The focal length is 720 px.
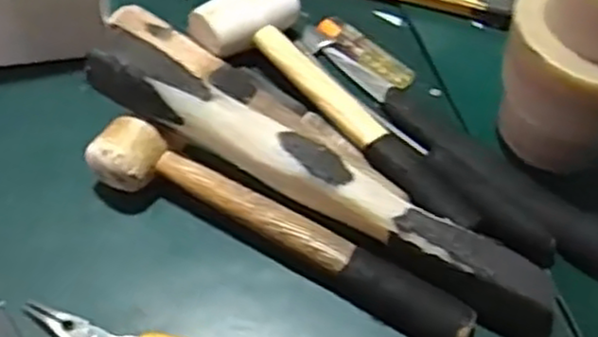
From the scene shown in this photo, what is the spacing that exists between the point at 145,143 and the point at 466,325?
22.9 centimetres

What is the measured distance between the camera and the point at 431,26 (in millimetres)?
597

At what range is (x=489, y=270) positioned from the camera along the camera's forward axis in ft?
1.378

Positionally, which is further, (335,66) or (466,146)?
(335,66)

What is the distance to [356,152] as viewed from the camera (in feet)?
1.654

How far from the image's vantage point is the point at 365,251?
440 mm

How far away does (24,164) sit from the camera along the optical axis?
0.516 m

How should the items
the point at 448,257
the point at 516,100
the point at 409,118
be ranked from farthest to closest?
the point at 409,118 > the point at 516,100 > the point at 448,257

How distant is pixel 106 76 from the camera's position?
1.501 feet

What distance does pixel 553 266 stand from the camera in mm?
462

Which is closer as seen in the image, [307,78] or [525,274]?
[525,274]

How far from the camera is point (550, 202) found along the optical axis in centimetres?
47.0

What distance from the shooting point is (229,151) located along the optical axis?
1.470 ft

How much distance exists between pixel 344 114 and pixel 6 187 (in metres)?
0.239

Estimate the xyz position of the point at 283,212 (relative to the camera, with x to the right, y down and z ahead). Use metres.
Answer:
(-0.009, 0.028, 0.454)

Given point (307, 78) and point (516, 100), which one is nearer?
point (516, 100)

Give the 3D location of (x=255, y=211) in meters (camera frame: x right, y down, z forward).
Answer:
(-0.027, 0.027, 0.455)

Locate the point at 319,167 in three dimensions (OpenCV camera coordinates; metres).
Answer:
(0.013, -0.001, 0.437)

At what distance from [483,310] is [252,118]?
7.20 inches

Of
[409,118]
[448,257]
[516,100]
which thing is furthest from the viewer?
[409,118]

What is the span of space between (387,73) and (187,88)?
0.574ft

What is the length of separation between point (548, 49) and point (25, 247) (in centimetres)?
35.4
